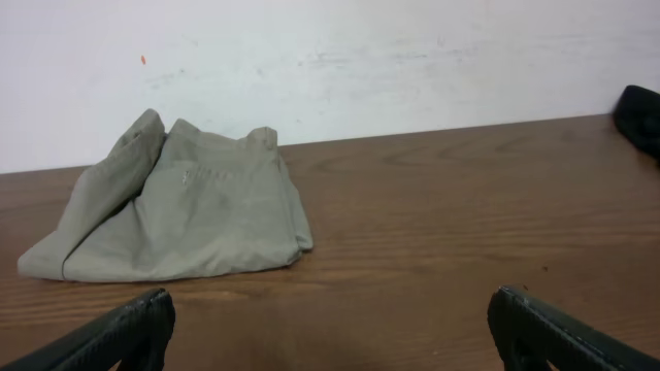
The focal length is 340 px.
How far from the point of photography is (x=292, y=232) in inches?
13.42

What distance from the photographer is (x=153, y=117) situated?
44.5 centimetres

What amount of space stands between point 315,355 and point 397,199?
24.0 centimetres

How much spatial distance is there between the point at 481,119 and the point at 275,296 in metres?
0.535

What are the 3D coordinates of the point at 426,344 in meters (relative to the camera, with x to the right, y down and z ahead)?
(0.074, 0.125, 0.264)

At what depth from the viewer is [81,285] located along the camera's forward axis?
33.4 cm

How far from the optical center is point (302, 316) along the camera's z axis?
292 millimetres

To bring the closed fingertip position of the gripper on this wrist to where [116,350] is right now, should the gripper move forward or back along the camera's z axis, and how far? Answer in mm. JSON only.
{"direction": "back", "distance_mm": 24}

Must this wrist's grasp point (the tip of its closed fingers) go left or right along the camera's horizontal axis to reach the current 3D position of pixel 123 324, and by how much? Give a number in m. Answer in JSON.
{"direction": "left", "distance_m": 0.045}

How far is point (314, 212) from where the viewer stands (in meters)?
0.426

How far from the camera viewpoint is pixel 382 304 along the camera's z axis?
0.980 feet

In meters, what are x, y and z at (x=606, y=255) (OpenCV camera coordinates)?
(0.280, 0.070, 0.338)

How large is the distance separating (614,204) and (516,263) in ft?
0.626

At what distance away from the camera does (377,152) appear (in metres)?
0.574

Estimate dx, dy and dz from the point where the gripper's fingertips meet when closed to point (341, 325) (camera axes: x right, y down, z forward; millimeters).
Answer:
(9, 84, 188)

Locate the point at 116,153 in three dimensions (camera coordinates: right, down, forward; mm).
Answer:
(-255, -39, 390)

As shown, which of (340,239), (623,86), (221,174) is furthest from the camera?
(623,86)

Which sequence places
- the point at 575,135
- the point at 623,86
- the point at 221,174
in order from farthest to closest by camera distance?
the point at 623,86 > the point at 575,135 > the point at 221,174

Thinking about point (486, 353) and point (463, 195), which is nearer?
point (486, 353)

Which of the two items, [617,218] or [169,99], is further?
[169,99]

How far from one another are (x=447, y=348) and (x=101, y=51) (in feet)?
1.992

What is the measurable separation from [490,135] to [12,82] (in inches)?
31.18

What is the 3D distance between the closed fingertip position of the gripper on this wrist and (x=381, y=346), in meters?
0.197

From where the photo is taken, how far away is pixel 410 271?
332 millimetres

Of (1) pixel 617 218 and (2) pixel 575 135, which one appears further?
(2) pixel 575 135

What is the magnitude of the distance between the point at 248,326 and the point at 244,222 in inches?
4.14

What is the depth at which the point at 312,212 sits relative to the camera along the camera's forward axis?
0.426 metres
